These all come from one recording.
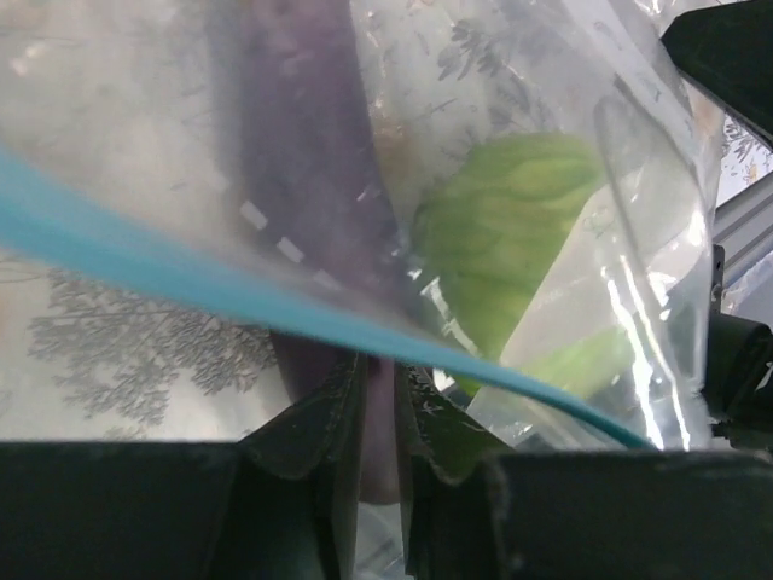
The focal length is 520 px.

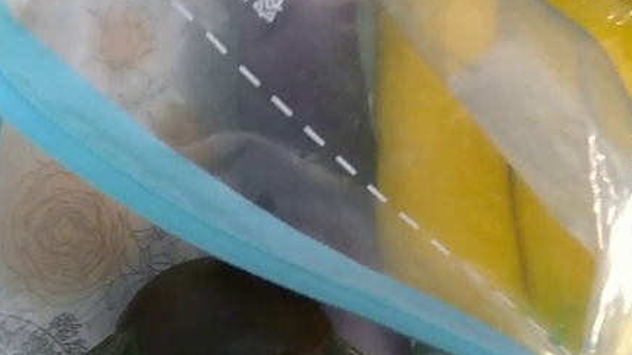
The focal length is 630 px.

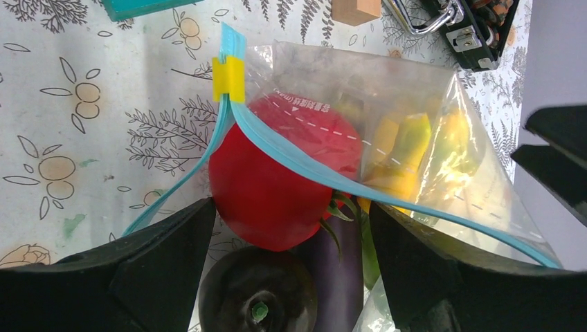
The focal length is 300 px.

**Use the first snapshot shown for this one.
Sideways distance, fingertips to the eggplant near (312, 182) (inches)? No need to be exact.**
left: 1 in

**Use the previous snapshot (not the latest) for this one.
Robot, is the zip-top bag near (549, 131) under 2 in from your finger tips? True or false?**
false

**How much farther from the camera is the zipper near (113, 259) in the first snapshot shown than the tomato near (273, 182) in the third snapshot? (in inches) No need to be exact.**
1 in

